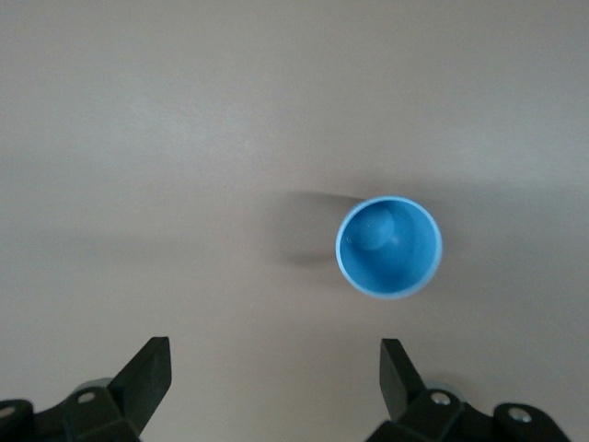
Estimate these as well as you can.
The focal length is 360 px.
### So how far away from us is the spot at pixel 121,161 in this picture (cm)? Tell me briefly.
Roughly 38.1 cm from the viewpoint.

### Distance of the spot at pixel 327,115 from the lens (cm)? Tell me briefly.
Approximately 36.8 cm.

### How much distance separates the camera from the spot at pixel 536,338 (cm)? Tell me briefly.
The depth is 40.4 cm.

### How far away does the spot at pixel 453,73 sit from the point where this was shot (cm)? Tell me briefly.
Roughly 35.8 cm.

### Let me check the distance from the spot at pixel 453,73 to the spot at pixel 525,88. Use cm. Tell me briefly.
That's roughly 7.5 cm.

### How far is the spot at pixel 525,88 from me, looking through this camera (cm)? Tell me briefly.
Looks like 35.9 cm.

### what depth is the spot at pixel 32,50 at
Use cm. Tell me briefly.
It's roughly 36.3 cm from the lens.

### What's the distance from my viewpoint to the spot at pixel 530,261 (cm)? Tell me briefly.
38.9 cm, roughly.

